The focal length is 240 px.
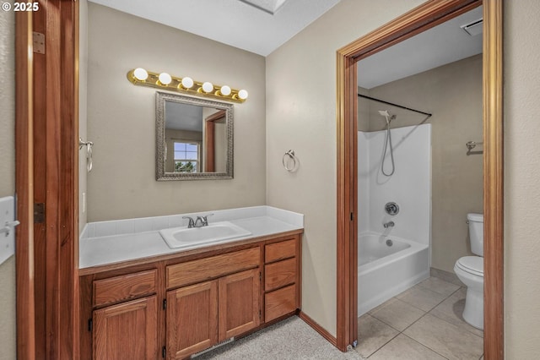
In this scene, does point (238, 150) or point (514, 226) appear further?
point (238, 150)

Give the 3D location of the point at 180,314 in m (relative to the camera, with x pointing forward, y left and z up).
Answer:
(1.57, 0.58, -0.87)

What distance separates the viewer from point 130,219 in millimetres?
1938

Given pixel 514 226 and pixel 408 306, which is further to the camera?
pixel 408 306

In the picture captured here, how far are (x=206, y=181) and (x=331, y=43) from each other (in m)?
1.55

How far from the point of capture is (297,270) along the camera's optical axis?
212 centimetres

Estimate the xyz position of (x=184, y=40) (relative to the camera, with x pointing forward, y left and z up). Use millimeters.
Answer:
(2137, 749, 1215)

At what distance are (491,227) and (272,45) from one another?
2193mm

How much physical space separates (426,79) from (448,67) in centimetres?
24

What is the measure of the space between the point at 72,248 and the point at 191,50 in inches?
72.4

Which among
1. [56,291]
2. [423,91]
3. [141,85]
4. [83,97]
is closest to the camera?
[56,291]

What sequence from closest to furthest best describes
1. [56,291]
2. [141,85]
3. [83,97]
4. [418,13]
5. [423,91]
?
[56,291] → [418,13] → [83,97] → [141,85] → [423,91]

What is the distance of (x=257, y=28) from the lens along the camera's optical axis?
6.86 ft

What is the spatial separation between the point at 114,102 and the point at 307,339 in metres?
2.34

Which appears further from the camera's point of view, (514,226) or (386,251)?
(386,251)

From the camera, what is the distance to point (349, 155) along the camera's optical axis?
176 cm

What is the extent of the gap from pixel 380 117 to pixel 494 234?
103 inches

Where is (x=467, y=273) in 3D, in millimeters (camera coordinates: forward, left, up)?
(2023, -1640, -773)

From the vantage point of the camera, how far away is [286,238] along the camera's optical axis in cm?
204

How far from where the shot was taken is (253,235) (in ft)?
6.14

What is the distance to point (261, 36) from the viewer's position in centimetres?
221

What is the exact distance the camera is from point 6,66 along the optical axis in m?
0.57

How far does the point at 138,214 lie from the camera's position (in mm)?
1981
